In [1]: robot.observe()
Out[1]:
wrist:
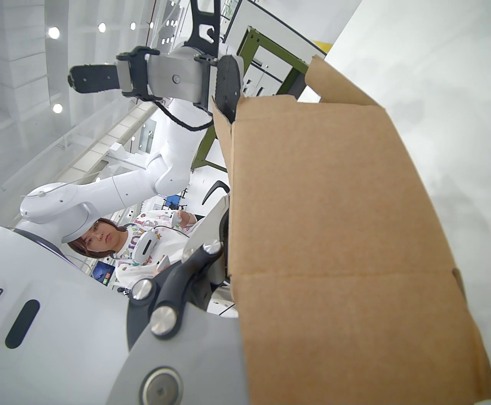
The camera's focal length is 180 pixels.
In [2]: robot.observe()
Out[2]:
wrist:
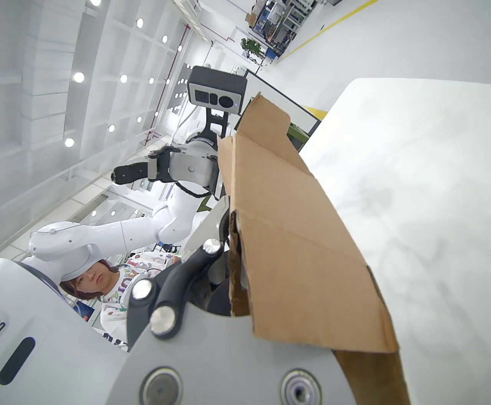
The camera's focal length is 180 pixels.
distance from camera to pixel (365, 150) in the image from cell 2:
0.33 metres
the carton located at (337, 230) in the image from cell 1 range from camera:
0.06 metres
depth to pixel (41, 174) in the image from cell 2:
3.77 metres
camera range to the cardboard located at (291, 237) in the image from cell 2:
0.07 metres
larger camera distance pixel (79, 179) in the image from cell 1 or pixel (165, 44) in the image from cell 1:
Pixel (165, 44) in the image from cell 1
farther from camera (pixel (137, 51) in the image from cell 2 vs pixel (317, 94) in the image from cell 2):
Pixel (137, 51) in the image from cell 2
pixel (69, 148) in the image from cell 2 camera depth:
4.20 metres
